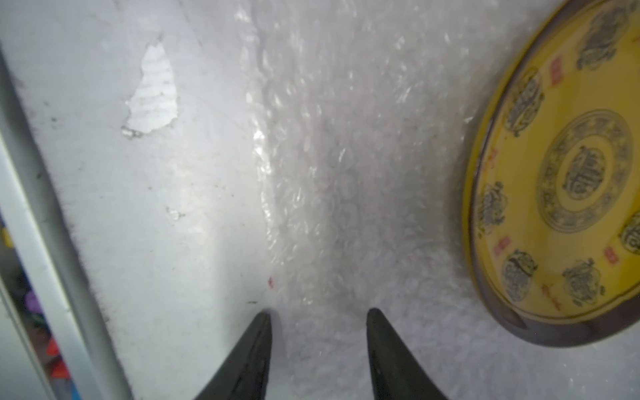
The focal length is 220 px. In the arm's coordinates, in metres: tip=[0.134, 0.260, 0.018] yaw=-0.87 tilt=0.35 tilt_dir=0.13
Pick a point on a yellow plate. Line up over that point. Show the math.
Yellow plate: at (552, 209)
Where the gripper would land: (313, 312)
Offset right in the picture: about 0.115 m
Offset up in the picture: about 0.045 m
Picture right, in the arm's axes = (cos(yaw), sin(yaw)) = (cos(-0.87), sin(-0.87)) = (0.645, -0.764)
Picture up, in the arm's axes = (-sin(yaw), cos(yaw)) = (0.764, 0.645)
Move = offset right * picture right + offset up * picture up = 0.115 * (0.645, -0.764) + 0.045 * (0.764, 0.645) = (0.109, -0.059) m
Goal = tip + move = (0.134, 0.260) + (0.109, -0.059) = (0.243, 0.201) m
Distance to move = sqrt(0.109^2 + (-0.059)^2) = 0.124 m
Lined up before the move (within 0.02 m)? 0.124 >= 0.02, so no
